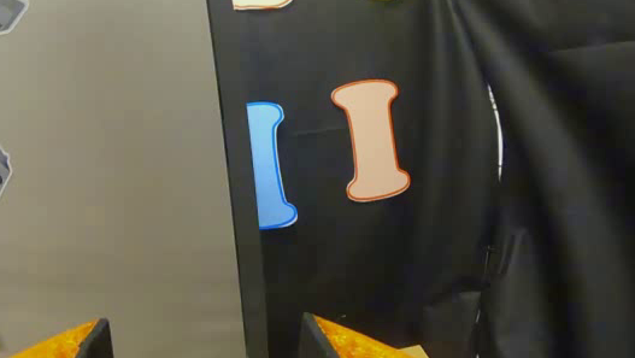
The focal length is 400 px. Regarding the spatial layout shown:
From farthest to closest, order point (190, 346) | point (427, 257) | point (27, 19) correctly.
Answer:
point (427, 257), point (190, 346), point (27, 19)

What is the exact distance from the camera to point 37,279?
192 mm

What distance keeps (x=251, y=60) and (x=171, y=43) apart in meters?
0.618

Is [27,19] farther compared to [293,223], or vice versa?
[293,223]

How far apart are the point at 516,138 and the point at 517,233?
0.841 feet

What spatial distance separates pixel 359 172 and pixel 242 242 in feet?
2.165

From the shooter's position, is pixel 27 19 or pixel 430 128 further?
pixel 430 128

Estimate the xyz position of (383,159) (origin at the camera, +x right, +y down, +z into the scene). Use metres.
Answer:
(0.159, -0.050, 0.896)

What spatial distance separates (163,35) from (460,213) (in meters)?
0.890

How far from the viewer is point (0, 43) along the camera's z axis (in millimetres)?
159

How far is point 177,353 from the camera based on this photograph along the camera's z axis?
0.236 metres

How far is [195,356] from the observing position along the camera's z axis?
0.789 ft

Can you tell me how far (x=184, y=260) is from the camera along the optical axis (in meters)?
0.225

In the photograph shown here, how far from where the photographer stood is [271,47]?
2.613ft

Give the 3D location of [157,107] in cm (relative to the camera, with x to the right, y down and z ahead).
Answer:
(-9.2, -4.8, 20.4)

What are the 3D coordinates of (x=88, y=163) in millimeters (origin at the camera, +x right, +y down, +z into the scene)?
(-133, -10, 194)

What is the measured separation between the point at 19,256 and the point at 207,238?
0.128 meters

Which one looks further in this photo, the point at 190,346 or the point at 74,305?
the point at 190,346

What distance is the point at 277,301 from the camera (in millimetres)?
843

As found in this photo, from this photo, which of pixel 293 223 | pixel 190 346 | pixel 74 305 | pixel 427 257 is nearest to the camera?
pixel 74 305

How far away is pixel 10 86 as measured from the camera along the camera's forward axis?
167 millimetres

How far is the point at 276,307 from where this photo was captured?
84.4 cm
